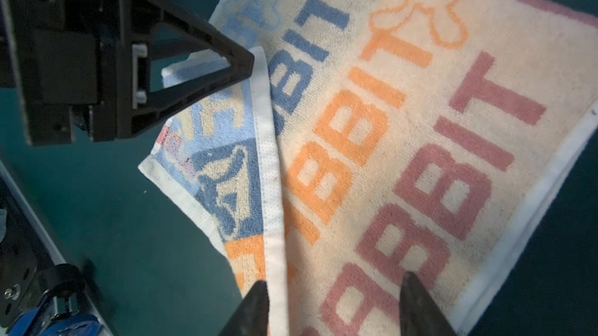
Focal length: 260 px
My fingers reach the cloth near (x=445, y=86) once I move 75 mm to the right, 47 mm up and 90 mm forward.
